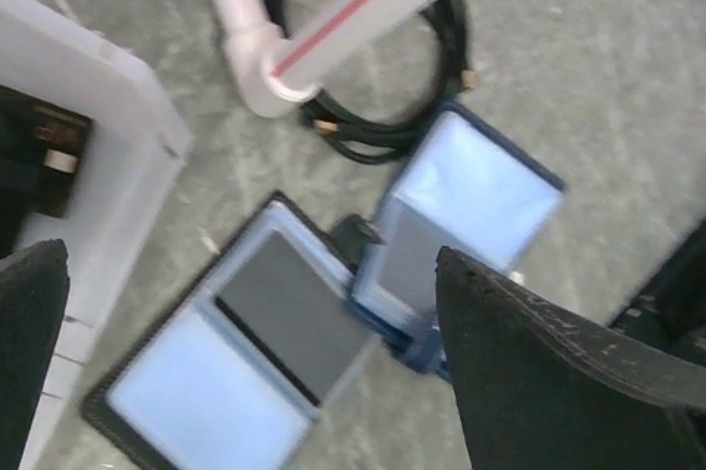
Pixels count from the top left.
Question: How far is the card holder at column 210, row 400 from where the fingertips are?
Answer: 200 mm

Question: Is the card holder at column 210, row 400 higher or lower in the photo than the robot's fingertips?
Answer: lower

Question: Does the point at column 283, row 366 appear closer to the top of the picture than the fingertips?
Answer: no

